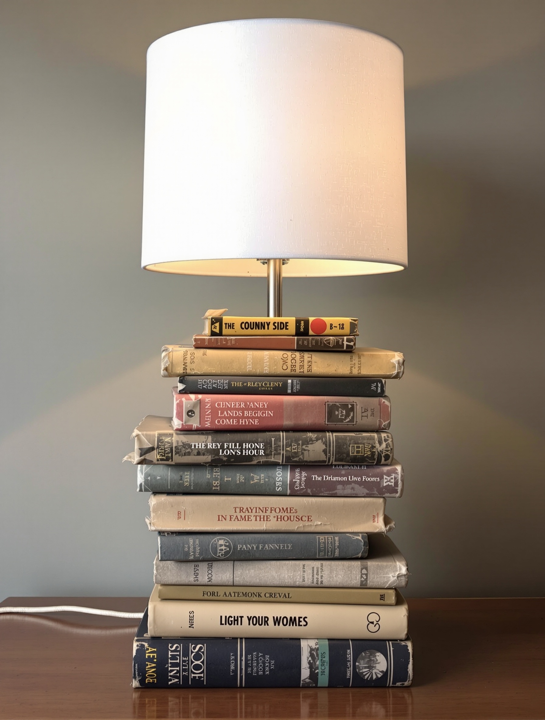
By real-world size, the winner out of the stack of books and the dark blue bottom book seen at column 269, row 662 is the stack of books.
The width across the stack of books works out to 0.214 m.
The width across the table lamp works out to 0.227 m.
